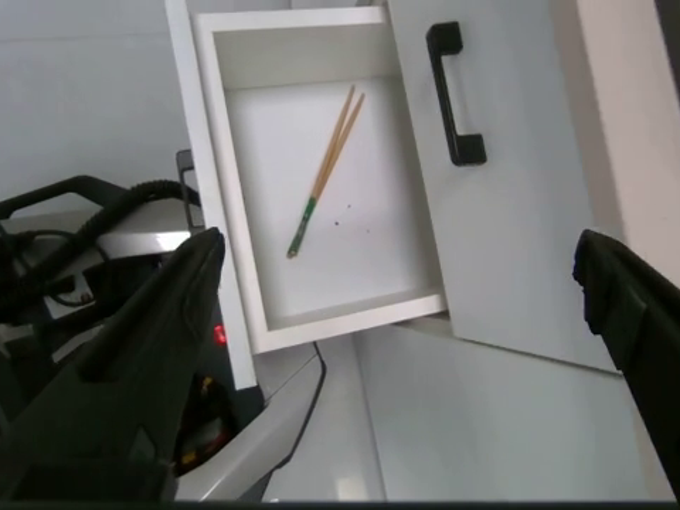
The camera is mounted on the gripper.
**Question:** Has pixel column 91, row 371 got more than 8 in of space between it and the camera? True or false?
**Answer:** false

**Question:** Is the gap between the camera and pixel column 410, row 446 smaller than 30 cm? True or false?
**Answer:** false

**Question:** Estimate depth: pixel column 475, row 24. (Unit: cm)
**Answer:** 28.4 cm

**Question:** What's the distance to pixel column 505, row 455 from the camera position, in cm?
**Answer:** 34.8 cm

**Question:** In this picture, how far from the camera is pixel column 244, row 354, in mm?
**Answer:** 386 mm

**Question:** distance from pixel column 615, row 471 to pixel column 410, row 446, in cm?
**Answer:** 43.1 cm

